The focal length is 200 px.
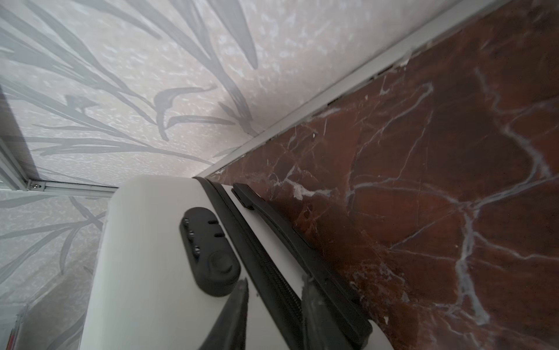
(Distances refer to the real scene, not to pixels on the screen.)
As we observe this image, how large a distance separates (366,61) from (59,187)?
896 millimetres

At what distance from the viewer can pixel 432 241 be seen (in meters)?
0.17

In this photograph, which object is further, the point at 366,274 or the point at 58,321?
the point at 58,321

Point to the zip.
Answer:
(266, 266)

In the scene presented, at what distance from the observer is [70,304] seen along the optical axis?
0.60m

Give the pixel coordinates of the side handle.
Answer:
(290, 239)

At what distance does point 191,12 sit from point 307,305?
26.0cm

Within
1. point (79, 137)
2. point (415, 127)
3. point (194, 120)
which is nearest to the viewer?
point (415, 127)

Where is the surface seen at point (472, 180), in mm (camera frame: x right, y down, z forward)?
(164, 3, 162)

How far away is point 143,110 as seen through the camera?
342 millimetres

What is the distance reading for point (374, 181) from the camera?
0.713 ft

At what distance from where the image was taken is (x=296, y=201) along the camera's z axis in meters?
0.30

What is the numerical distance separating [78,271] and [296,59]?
2.830 ft

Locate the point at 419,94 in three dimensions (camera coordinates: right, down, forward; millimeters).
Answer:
(147, -78, 197)

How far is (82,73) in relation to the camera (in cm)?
26.2

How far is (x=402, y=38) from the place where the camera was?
234 millimetres

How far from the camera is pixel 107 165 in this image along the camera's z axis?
1.785 ft

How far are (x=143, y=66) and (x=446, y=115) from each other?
348 mm

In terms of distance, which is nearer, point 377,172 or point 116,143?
point 377,172
